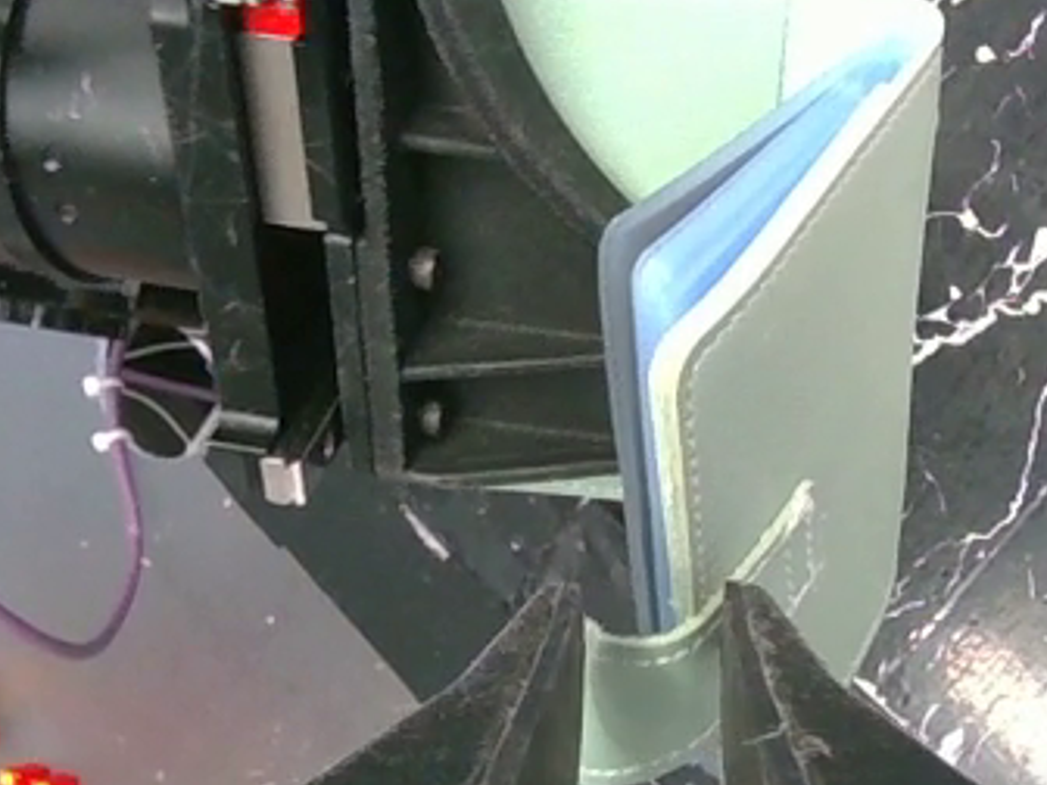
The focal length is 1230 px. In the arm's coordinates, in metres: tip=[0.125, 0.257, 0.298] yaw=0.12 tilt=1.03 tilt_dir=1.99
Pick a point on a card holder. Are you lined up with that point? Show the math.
Card holder: at (774, 400)
Where the gripper would land, going straight down: (674, 618)
Offset right in the image ≈ 0.011 m
Offset up in the image ≈ 0.028 m
Image right, in the arm's axes = (cos(yaw), sin(yaw)) = (cos(0.12), sin(0.12)) = (0.993, 0.120)
Image up, in the arm's axes = (-sin(yaw), cos(yaw)) = (-0.120, 0.993)
Move = offset right × image right + offset up × image up = 0.011 × (0.993, 0.120) + 0.028 × (-0.120, 0.993) = (0.008, 0.029) m
Target = tip + move = (0.125, 0.257) + (0.008, 0.029) = (0.133, 0.286) m
Distance to move = √(0.008² + 0.029²) = 0.030 m
Lined up (within 0.02 m)? 0.030 ≥ 0.02, so no
